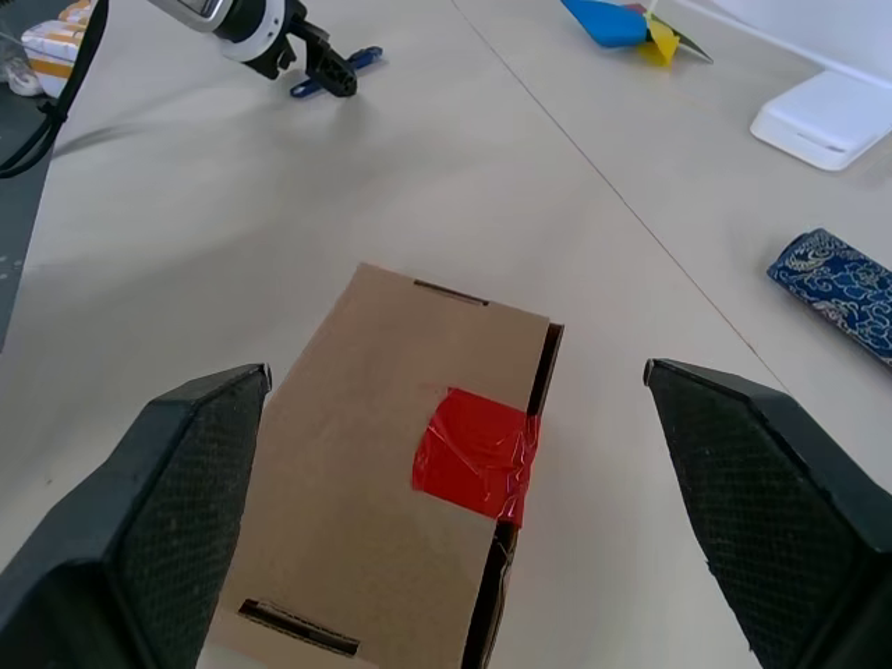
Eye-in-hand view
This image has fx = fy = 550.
If someone viewed this photo upside down, would the tape look higher than the cutter to them? Answer: yes
To make 'the tape is ___ the camera than the cutter' true, which would you put in the blank, farther from or closer to? Answer: closer to
To bring the camera into contact with one of the tape or the cutter, which needs more travel? Answer: the cutter
